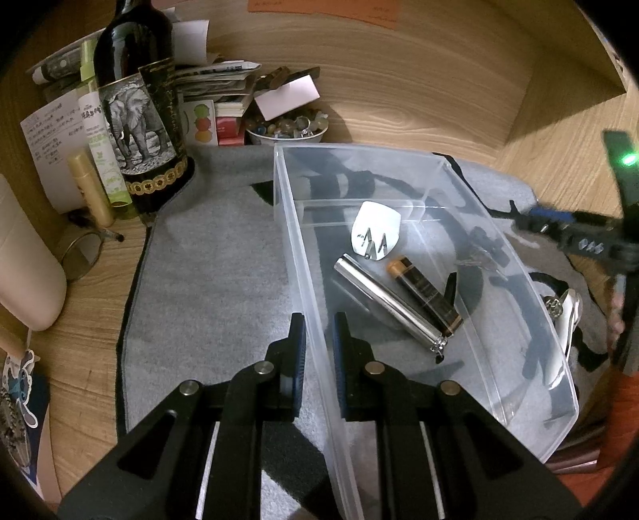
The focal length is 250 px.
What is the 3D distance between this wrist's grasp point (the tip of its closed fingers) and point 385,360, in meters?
0.065

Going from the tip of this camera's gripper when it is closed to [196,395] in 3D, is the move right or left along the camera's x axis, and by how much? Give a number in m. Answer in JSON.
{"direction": "left", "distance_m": 0.037}

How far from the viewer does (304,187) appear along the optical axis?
20.0 cm

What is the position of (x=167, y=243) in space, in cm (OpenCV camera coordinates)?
(-13.4, -1.4, 18.7)

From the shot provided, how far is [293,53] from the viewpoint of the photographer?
9.65 inches

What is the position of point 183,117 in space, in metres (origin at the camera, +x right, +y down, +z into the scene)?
(-0.144, -0.150, 0.199)

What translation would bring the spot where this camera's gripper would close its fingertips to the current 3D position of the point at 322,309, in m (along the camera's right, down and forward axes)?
(0.003, 0.002, 0.046)

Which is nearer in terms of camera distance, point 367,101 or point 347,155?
point 347,155

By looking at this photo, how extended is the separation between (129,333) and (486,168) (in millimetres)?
559

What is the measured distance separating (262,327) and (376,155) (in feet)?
0.525

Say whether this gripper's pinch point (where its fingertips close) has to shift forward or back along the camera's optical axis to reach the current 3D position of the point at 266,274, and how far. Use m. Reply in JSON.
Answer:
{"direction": "forward", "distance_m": 0.057}

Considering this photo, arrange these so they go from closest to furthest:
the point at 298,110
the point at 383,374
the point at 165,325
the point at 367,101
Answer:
the point at 383,374 → the point at 165,325 → the point at 298,110 → the point at 367,101

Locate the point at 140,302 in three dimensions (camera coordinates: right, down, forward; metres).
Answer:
(-0.143, 0.035, 0.156)

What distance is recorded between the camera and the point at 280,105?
0.243m

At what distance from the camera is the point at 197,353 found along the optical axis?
0.143 meters

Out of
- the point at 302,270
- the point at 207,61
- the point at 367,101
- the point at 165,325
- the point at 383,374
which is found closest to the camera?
the point at 383,374

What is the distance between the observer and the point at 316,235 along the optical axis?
218 mm

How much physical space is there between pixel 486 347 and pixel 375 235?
0.141m

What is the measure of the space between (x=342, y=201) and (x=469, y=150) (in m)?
0.377

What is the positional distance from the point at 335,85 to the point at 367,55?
0.227 ft

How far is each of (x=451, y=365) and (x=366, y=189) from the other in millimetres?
168

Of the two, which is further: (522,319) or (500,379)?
(522,319)

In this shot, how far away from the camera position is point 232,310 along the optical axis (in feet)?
0.547

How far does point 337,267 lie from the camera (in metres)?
0.185

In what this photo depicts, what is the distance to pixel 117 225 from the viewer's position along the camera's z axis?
209 mm

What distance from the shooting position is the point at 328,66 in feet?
0.879
